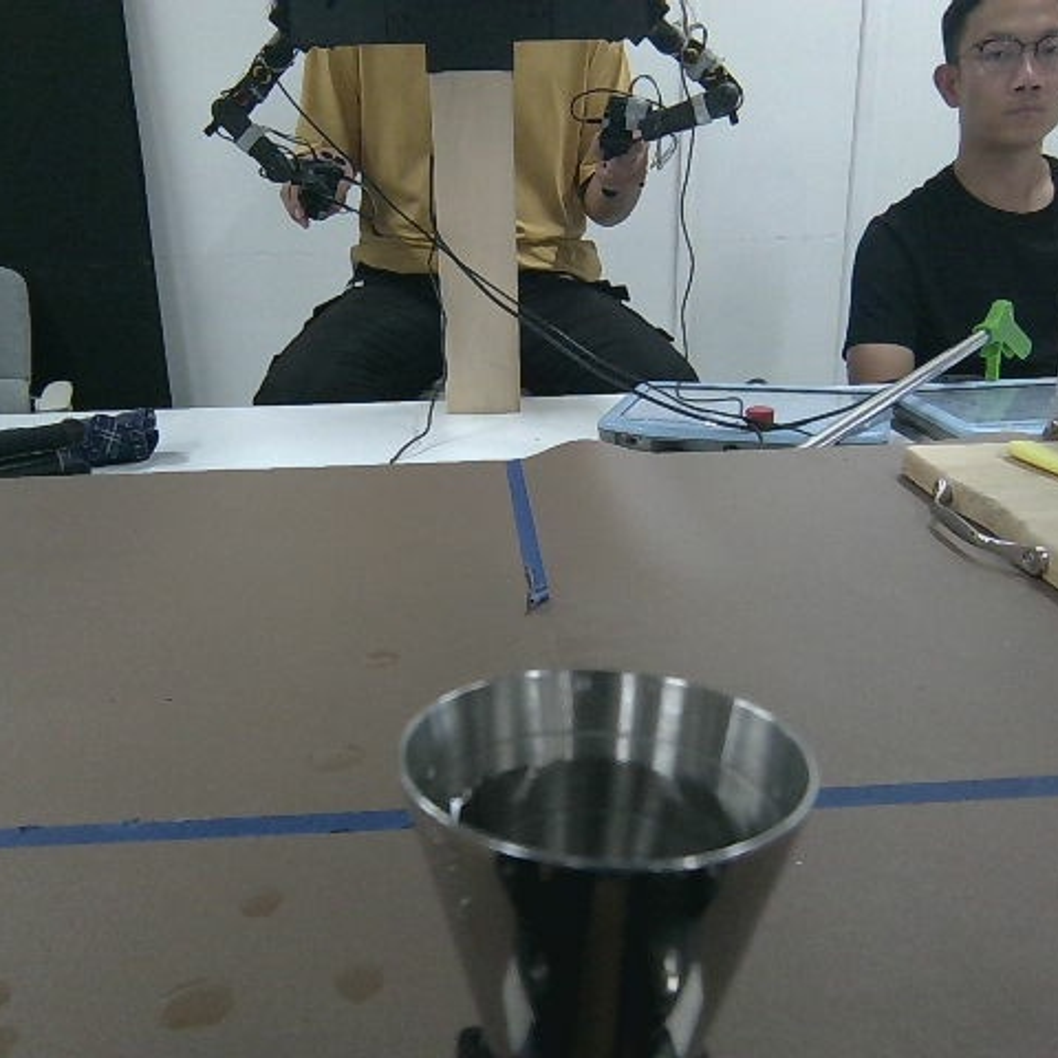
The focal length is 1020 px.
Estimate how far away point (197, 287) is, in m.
2.444
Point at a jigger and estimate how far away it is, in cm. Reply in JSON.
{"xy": [607, 816], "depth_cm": 19.3}
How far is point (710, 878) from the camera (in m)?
0.146
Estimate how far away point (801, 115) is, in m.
2.442
